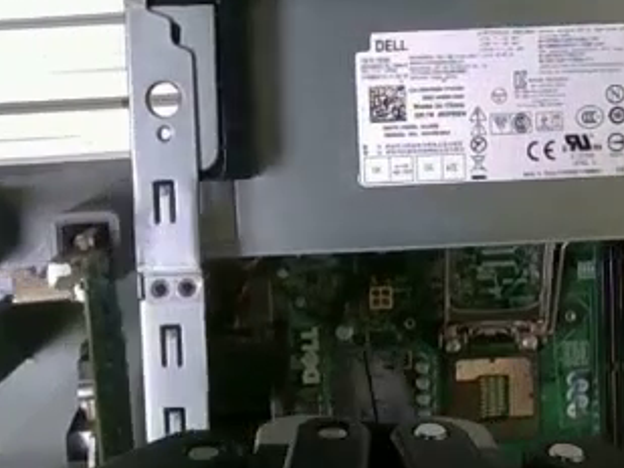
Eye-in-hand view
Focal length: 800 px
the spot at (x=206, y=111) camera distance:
20.6 centimeters.
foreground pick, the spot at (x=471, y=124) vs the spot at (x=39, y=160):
The spot at (x=471, y=124).
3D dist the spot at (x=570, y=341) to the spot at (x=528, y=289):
3.2 centimeters.
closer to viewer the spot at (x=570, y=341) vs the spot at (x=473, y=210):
The spot at (x=473, y=210).
